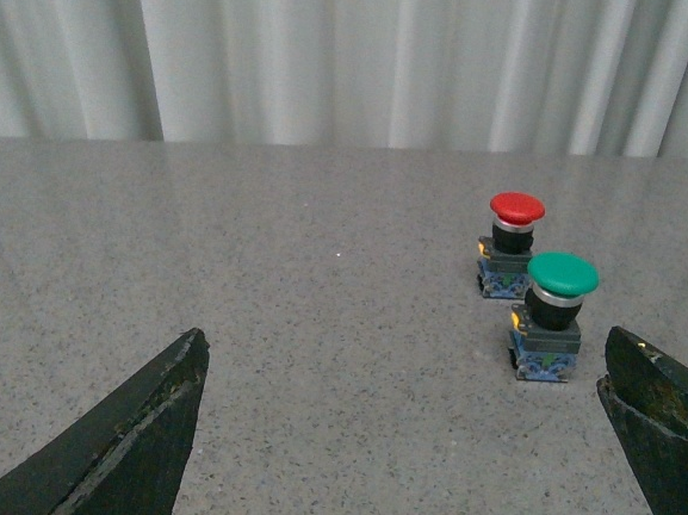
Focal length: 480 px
**Along the approach axis only, how far from the fingertips to the red button near x=514, y=208, in centimeters?**
22.5

**Would the gripper have to move left or right to meet the green button near x=562, y=273?**
right

**how far is the green button near x=562, y=273 in front of gripper along the direction its pointing
I need it in centimeters.**
13.7

**The red button near x=514, y=208, left of the hand or right of it?**
right

